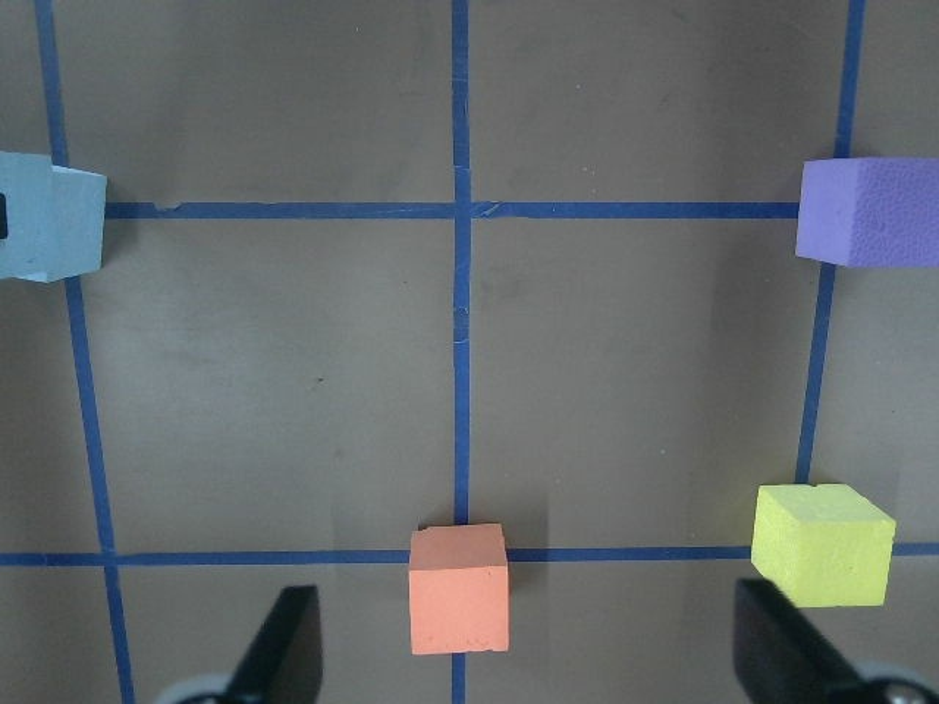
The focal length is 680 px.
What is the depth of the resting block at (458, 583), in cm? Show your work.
Actual span ~ 7.8 cm
Edge pixels: (456, 526), (461, 651)
Span in the image = sqrt((461 - 456)**2 + (651 - 526)**2) = 125 px
Depth = focal length * actual span / span in the image = 680 * 7.8 / 125 = 42.4 cm
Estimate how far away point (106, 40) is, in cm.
40.0
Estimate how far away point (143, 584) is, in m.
0.478
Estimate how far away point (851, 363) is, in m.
0.457
